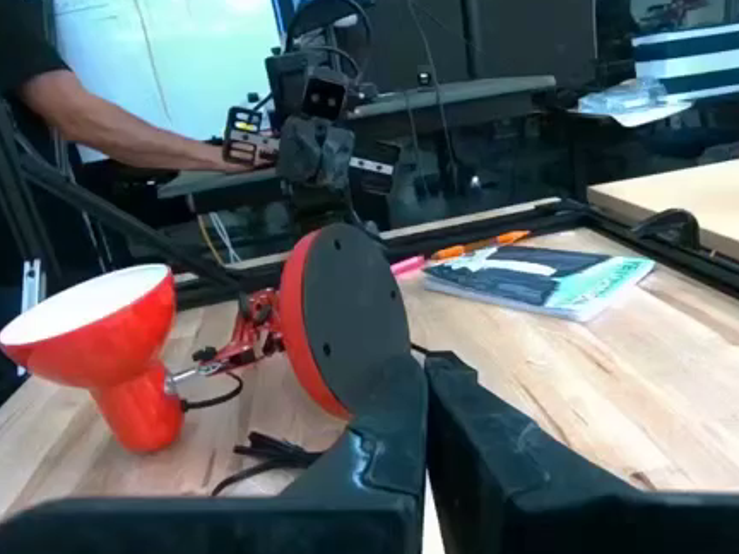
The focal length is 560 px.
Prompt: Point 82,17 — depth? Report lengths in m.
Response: 2.593 meters

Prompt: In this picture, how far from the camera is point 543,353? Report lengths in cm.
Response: 47.2 centimeters

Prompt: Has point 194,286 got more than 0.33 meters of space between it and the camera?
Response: yep

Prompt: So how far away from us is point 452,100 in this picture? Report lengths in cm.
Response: 112.2 centimeters

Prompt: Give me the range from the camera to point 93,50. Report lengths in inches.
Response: 103.9 inches

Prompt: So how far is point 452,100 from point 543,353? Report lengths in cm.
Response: 77.5 centimeters

